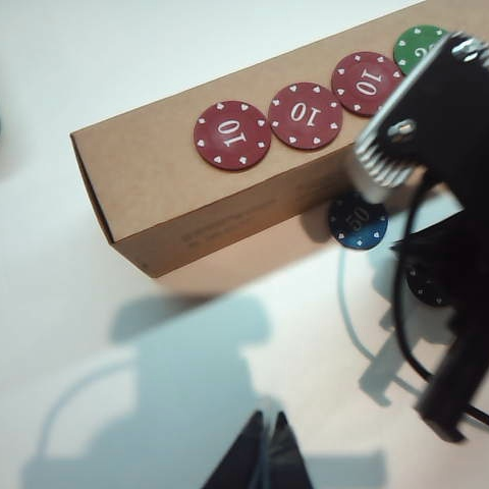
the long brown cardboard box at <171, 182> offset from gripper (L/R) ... Left 2.4in.
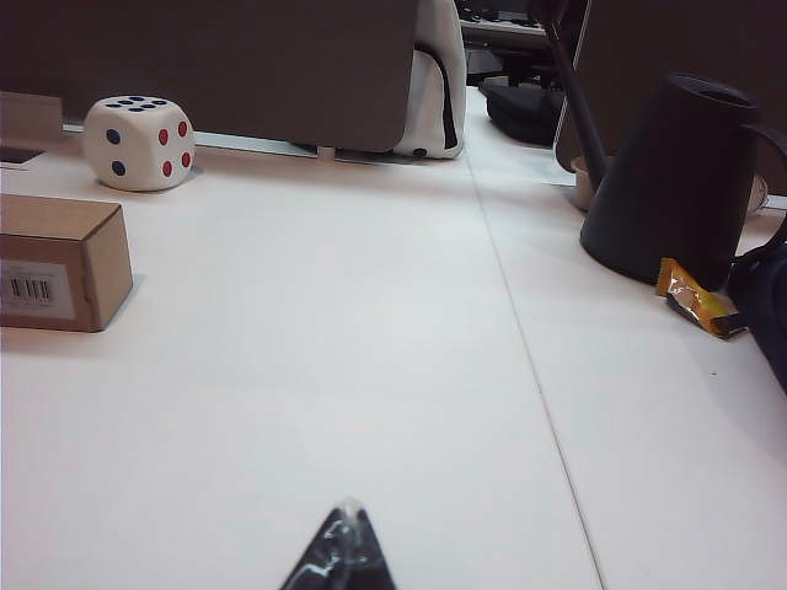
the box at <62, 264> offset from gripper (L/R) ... Left 8.2in.
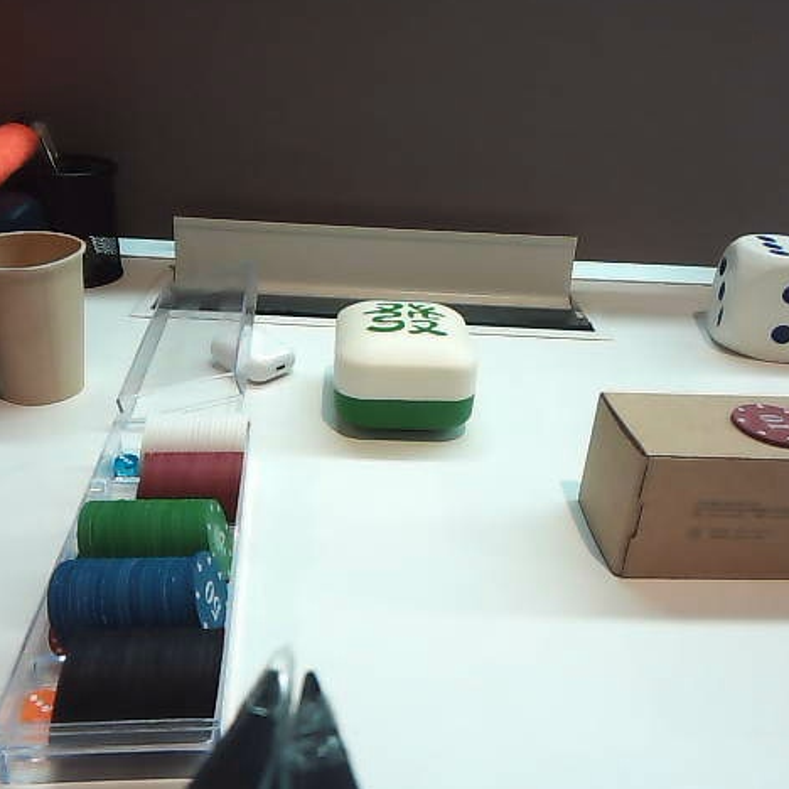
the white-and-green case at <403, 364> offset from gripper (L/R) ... Right 1.2in.
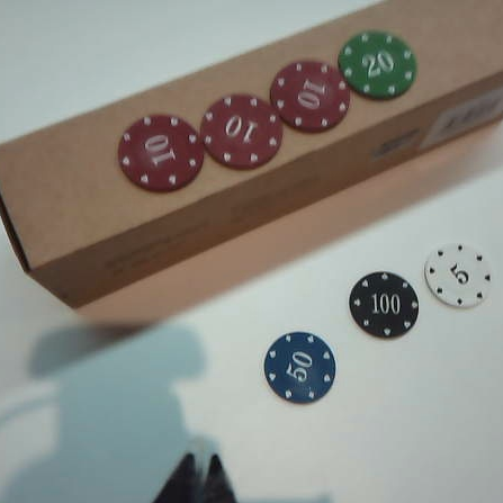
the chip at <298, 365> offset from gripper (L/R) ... Right 1.4in.
